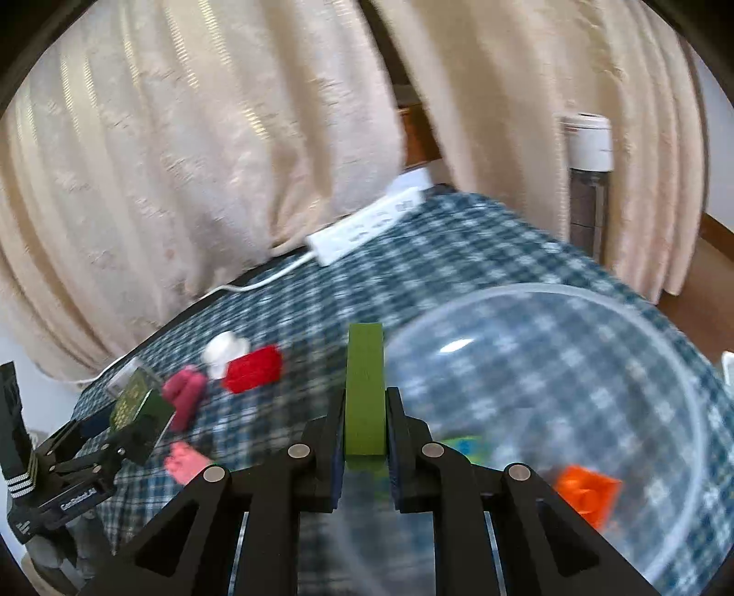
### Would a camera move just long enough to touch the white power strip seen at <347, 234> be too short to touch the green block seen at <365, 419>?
no

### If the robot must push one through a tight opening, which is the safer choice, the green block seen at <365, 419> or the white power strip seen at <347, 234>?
the green block

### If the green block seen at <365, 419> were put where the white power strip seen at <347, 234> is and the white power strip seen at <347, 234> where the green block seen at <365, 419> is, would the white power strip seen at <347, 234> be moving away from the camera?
no

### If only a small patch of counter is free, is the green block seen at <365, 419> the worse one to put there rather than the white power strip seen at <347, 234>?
no

